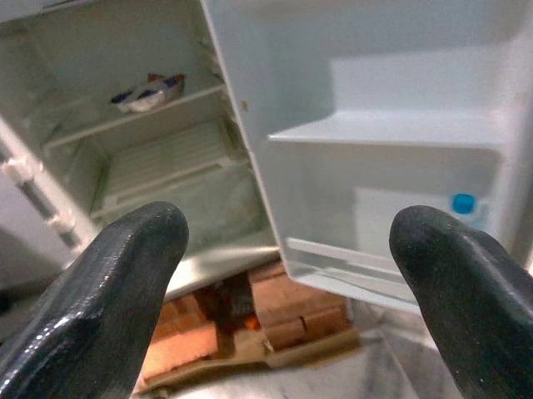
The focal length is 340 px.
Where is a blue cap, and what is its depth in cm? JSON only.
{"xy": [463, 204], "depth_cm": 47.2}
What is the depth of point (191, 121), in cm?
89.7
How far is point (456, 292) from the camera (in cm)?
7.4
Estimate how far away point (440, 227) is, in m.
0.08
